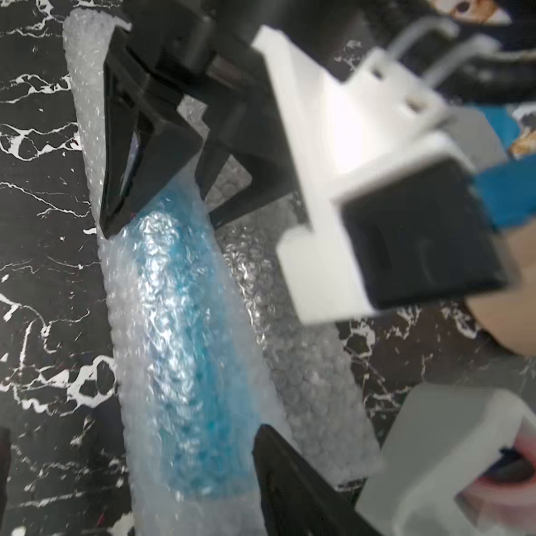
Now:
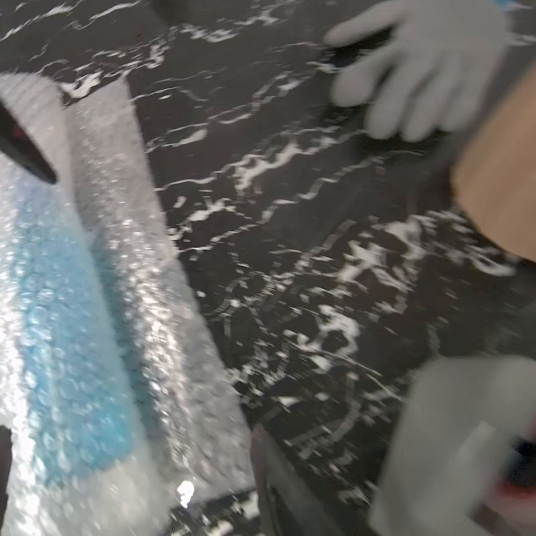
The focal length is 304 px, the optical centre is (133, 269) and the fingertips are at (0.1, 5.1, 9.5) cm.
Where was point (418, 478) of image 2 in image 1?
[409, 463]
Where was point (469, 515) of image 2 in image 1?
[454, 494]
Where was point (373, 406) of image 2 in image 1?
[376, 404]
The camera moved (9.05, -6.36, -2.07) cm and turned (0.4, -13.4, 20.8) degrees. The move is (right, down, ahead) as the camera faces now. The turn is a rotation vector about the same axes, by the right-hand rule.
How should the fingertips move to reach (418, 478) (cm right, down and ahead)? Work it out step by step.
In image 1: (409, 463)
Lens distortion: small
With the camera's turn undone = (409, 463) rotated by (-0.4, 13.4, -20.8) degrees = (659, 369)
Disparity in x = 659 - 418 = 241 px
Pixels from centre = 659 - 133 = 526 px
Depth = (focal length · move right - pixels from centre · move ahead) / disparity = (304 · 9.05 - 526 · (-2.07)) / 241 = (2751.2 - (-1088.82)) / 241 = 3840.02 / 241 = 15.9 cm
Right of the camera ≈ 15.0 cm
Down from the camera ≈ 10.2 cm
From the fingertips = (right, down, depth) - fingertips = (15.0, 10.2, 15.9) - (0.1, 5.1, 9.5) = (14.9, 5.1, 6.4) cm
Is that point where the fingertips would close? no
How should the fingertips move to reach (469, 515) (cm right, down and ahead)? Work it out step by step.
In image 1: (454, 494)
Lens distortion: small
With the camera's turn undone = (454, 494) rotated by (-0.4, 13.4, -20.8) degrees = (762, 393)
Disparity in x = 762 - 469 = 293 px
Pixels from centre = 762 - 133 = 629 px
Depth = (focal length · move right - pixels from centre · move ahead) / disparity = (304 · 9.05 - 629 · (-2.07)) / 293 = (2751.2 - (-1302.03)) / 293 = 4053.23 / 293 = 13.8 cm
Right of the camera ≈ 15.3 cm
Down from the camera ≈ 10.4 cm
From the fingertips = (right, down, depth) - fingertips = (15.3, 10.4, 13.8) - (0.1, 5.1, 9.5) = (15.2, 5.3, 4.3) cm
Is that point where the fingertips would close? no
